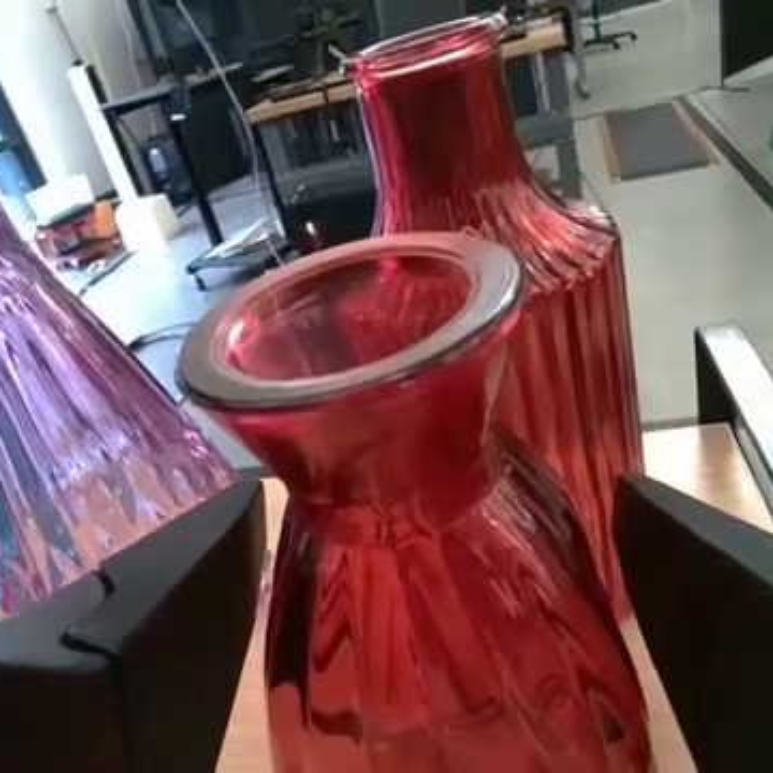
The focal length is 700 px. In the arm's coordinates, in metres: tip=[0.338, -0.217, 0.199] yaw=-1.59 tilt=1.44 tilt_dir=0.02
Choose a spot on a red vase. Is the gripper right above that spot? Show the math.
Red vase: pixel (415, 535)
Where the gripper would land: (444, 505)
Error right in the image ≈ -0.002 m
Error up in the image ≈ -0.024 m
Image right, in the arm's axes = (cos(yaw), sin(yaw)) = (cos(-1.59), sin(-1.59)) = (-0.019, -1.000)
Image up, in the arm's axes = (-sin(yaw), cos(yaw)) = (1.000, -0.019)
Move = error right × image right + error up × image up = -0.002 × (-0.019, -1.000) + (-0.024) × (1.000, -0.019) = (-0.024, 0.002) m
Goal = tip + move = (0.338, -0.217) + (-0.024, 0.002) = (0.314, -0.215) m
Length of the move = √((-0.024)² + 0.002²) = 0.024 m
Lined up (within 0.02 m)? 0.024 ≥ 0.02, so no
